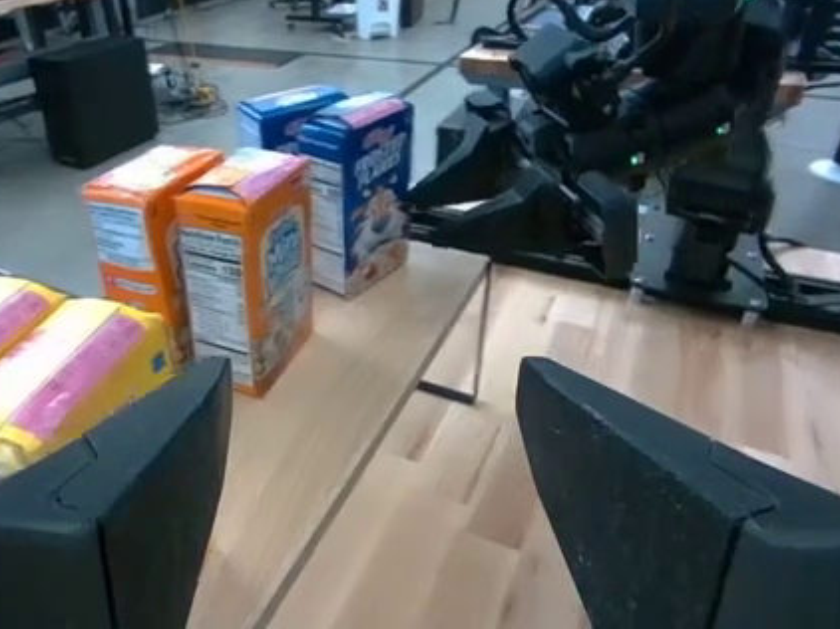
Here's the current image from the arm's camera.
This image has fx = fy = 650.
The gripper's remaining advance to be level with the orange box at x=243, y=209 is 199mm.
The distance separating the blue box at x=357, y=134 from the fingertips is 306mm.
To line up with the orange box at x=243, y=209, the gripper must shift left.
